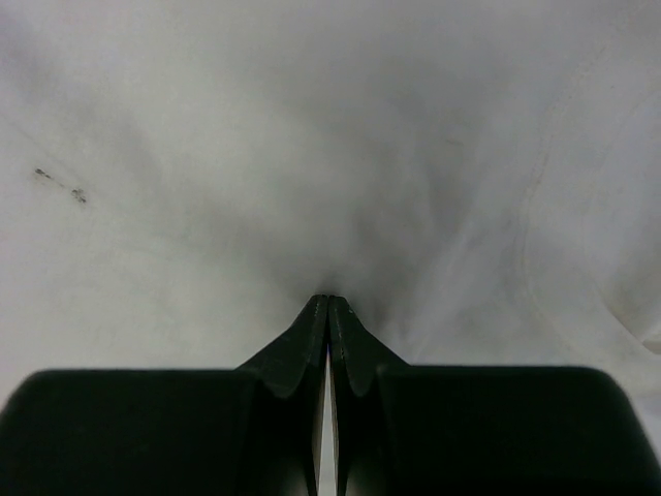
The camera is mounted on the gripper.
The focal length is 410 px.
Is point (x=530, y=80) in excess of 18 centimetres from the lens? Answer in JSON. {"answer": false}
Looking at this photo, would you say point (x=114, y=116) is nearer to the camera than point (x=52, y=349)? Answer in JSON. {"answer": true}
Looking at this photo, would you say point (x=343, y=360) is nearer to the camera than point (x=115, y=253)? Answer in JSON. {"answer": true}
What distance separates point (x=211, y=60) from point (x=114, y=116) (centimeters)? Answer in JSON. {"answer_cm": 3.1}
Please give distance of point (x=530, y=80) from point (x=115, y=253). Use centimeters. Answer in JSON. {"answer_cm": 13.8}
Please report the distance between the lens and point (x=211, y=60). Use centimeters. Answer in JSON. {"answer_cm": 10.5}
